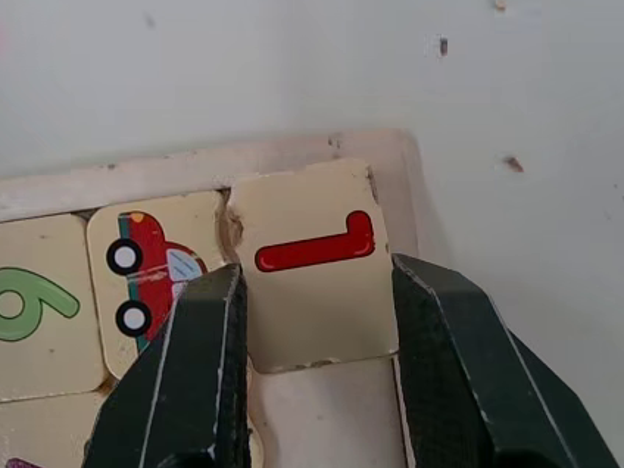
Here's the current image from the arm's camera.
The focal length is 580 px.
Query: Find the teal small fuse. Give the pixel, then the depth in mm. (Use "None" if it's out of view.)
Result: None
